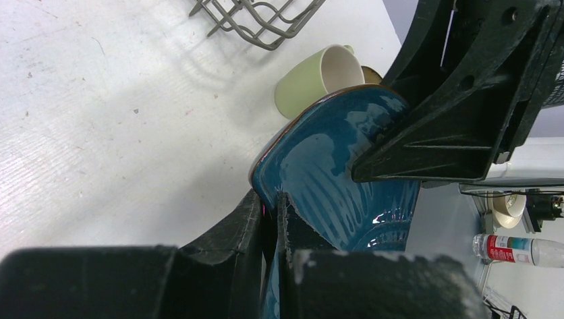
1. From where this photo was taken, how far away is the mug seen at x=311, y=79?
approximately 34 centimetres
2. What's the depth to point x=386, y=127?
approximately 18 centimetres
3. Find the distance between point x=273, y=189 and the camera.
approximately 13 centimetres
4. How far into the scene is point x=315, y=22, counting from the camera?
approximately 48 centimetres
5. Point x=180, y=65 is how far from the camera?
approximately 33 centimetres
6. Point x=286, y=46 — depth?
approximately 44 centimetres
